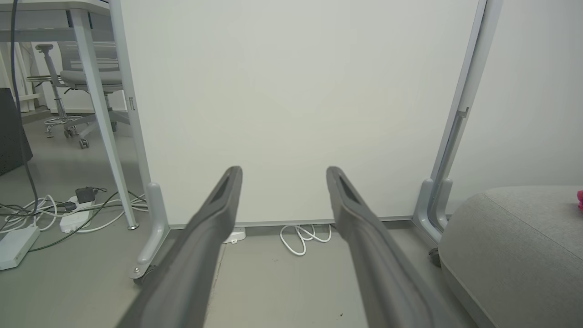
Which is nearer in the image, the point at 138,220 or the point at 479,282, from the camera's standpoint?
the point at 479,282

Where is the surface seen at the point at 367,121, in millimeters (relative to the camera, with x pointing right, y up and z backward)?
(239, 110, -699)

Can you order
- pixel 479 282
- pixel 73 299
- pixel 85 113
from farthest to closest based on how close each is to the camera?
pixel 85 113 → pixel 73 299 → pixel 479 282

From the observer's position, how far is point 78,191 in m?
0.932

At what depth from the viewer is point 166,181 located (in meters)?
0.708

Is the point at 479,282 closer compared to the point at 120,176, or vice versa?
the point at 479,282

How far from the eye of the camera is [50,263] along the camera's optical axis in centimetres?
67.0

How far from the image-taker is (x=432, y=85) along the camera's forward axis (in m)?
0.676

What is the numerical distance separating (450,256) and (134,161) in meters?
1.761

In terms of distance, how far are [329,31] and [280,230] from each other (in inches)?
27.67

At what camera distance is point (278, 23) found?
573mm

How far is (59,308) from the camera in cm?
54.6

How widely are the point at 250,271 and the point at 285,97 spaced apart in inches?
21.53

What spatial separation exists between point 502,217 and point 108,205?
4.545 ft

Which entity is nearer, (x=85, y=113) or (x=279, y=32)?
(x=279, y=32)

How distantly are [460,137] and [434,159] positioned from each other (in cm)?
10.9

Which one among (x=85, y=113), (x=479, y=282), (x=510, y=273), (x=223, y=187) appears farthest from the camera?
(x=85, y=113)

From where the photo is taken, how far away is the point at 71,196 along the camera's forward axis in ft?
3.489

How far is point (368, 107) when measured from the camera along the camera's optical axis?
0.681 meters

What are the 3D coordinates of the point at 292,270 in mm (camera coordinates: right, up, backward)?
(2, -362, -705)

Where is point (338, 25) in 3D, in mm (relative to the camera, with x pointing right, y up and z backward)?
(124, 351, -587)

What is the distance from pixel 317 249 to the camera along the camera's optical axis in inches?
31.06

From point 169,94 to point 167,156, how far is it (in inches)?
7.43
